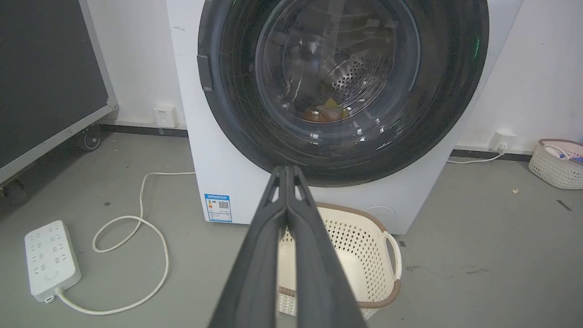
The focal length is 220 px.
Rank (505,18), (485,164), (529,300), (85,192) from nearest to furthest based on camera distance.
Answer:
(505,18) < (529,300) < (85,192) < (485,164)

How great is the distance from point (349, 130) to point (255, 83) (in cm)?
22.8

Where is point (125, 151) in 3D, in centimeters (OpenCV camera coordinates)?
(-78.0, -3.6, 103.7)

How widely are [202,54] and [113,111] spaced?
3.393ft

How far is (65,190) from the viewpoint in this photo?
79.9 cm

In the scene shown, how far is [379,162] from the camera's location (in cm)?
48.5

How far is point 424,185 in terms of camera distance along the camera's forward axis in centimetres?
57.0

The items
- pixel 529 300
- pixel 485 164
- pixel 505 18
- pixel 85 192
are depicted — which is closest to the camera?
pixel 505 18

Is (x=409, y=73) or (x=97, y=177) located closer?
(x=409, y=73)

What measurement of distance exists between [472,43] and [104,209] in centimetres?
106.9

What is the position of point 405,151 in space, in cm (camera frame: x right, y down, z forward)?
(24.0, -1.6, 46.7)

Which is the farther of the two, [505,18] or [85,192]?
[85,192]

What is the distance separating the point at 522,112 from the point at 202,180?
4.734 ft

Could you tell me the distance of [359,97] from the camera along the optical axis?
1.576ft

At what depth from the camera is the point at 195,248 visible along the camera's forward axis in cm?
63.4

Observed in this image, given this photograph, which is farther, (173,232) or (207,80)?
(173,232)

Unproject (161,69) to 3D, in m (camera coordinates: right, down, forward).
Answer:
(-0.581, -0.401, 0.989)

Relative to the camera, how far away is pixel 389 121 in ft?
1.492

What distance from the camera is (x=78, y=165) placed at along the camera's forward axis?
92.4cm

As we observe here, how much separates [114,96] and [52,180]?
1.489 ft

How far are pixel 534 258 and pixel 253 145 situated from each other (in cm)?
93.5

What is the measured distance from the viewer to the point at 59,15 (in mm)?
725

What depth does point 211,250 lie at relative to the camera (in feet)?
2.074
